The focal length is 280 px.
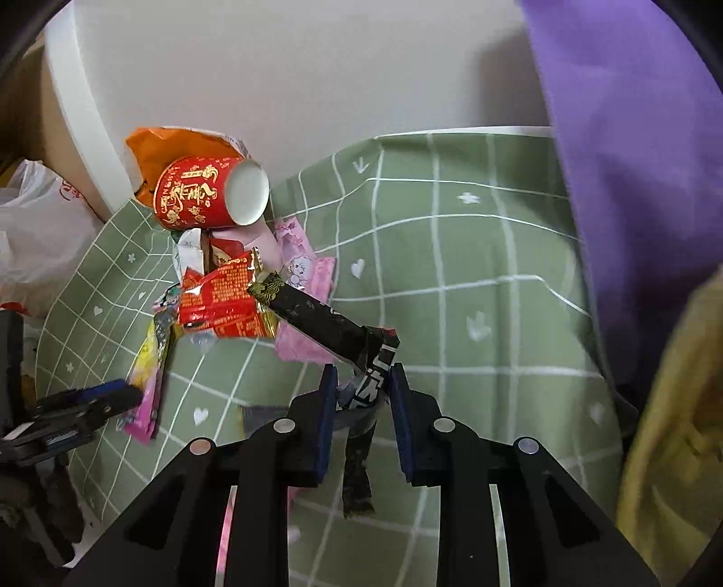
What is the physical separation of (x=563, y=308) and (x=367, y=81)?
21.1 centimetres

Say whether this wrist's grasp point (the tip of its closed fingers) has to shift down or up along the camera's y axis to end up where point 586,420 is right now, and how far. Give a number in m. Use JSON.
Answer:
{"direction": "down", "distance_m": 0.022}

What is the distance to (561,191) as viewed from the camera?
0.476 ft

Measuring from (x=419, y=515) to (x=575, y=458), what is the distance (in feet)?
0.272

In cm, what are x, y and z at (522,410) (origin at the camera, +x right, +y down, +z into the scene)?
(7.6, 5.1, 11.0)

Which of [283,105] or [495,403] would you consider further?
[283,105]

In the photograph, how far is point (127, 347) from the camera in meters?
0.215

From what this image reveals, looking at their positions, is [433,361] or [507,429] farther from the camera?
[433,361]

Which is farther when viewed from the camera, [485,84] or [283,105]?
[283,105]

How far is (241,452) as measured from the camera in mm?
62

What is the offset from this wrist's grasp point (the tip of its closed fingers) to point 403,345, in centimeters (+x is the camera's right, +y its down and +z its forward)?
(2.4, -1.1, 3.8)

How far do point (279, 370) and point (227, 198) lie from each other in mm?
118

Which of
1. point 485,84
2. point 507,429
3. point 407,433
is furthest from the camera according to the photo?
point 485,84

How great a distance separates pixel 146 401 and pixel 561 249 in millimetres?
310

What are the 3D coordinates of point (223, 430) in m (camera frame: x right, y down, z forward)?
(-0.091, 0.084, 0.153)

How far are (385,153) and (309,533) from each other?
263 millimetres

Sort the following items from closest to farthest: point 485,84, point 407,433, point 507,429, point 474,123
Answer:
1. point 407,433
2. point 507,429
3. point 485,84
4. point 474,123

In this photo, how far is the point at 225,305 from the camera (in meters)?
0.177

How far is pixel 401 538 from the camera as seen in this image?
10.3 cm

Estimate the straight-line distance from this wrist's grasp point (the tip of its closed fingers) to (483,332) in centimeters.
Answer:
6.6

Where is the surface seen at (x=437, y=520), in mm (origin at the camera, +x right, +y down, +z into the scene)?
(38, 110, 106)

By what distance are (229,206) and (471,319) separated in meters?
0.161

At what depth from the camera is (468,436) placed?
0.068 metres

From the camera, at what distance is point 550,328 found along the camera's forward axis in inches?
4.58

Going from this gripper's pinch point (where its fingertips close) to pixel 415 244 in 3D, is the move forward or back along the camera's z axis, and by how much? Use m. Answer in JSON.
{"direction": "forward", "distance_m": 0.041}

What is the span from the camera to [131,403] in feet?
0.518

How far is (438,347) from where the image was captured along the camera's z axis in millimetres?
152
